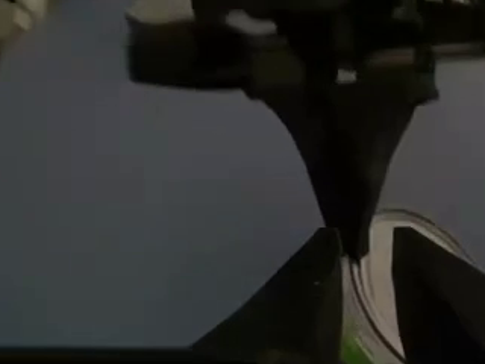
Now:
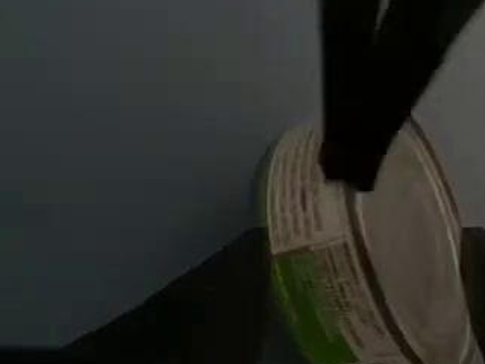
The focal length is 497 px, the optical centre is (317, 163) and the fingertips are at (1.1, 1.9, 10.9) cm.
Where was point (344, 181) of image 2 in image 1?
[347, 254]
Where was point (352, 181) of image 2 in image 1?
[349, 253]
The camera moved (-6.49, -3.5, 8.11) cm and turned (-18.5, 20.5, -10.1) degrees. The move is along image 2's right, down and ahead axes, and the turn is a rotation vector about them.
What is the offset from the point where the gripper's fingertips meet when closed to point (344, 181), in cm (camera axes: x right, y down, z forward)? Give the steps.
In image 1: (347, 254)
Lens distortion: small
With the camera's turn undone = (347, 254) rotated by (18.5, -20.5, 10.1) degrees = (162, 79)
Disparity in x = 162 − 344 = -182 px
Pixels from centre = 162 − 317 = -155 px
Depth = (focal length × move right − pixels from centre × move ahead) ÷ disparity = (497 × (-6.49) − (-155) × 8.11) ÷ (-182) = (-3225.53 − (-1257.05)) ÷ (-182) = -1968.48 ÷ (-182) = 10.8 cm
Right of the camera = (x − centre x) × depth ÷ focal length = (344 − 317) × 10.8 ÷ 497 = 0.6 cm
Down from the camera = (y − centre y) × depth ÷ focal length = (181 − 163) × 10.8 ÷ 497 = 0.4 cm
Offset = (right, down, depth) − fingertips = (0.6, 0.4, 10.8) − (1.1, 1.9, 10.9) = (-0.5, -1.5, -0.1) cm
Would the fingertips close on that exact spot? maybe
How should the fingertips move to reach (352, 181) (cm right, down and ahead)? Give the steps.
In image 1: (349, 253)
Lens distortion: small
With the camera's turn undone = (349, 253) rotated by (18.5, -20.5, 10.1) degrees = (164, 78)
Disparity in x = 164 − 352 = -188 px
Pixels from centre = 164 − 317 = -153 px
Depth = (focal length × move right − pixels from centre × move ahead) ÷ disparity = (497 × (-6.49) − (-153) × 8.11) ÷ (-188) = (-3225.53 − (-1240.83)) ÷ (-188) = -1984.7 ÷ (-188) = 10.6 cm
Right of the camera = (x − centre x) × depth ÷ focal length = (352 − 317) × 10.6 ÷ 497 = 0.7 cm
Down from the camera = (y − centre y) × depth ÷ focal length = (181 − 163) × 10.6 ÷ 497 = 0.4 cm
Offset = (right, down, depth) − fingertips = (0.7, 0.4, 10.6) − (1.1, 1.9, 10.9) = (-0.4, -1.5, -0.3) cm
Would the fingertips close on that exact spot? maybe
